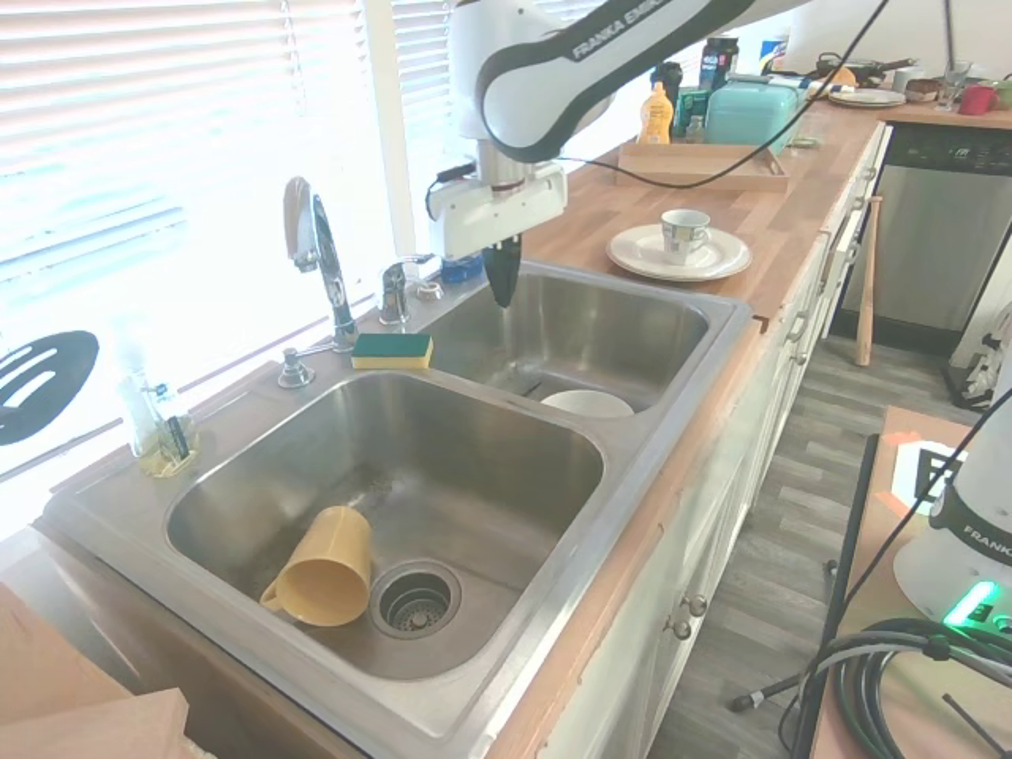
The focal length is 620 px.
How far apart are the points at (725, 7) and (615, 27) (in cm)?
8.1
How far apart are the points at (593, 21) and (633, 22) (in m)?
0.031
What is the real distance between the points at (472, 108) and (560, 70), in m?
0.160
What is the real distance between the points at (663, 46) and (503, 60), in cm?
13.3
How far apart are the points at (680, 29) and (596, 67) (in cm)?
6.8
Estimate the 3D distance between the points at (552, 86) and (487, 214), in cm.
21.1
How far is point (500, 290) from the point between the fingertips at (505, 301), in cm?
2.7
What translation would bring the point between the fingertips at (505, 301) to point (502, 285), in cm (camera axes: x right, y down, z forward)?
-0.4, -1.6, -3.2
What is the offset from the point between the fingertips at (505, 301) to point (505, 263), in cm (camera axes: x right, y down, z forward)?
0.0, -4.2, -4.4
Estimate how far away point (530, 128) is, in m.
0.545
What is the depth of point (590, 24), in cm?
49.5
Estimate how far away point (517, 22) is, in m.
0.606
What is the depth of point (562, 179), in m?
0.769
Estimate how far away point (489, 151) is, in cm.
66.9
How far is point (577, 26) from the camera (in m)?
0.501
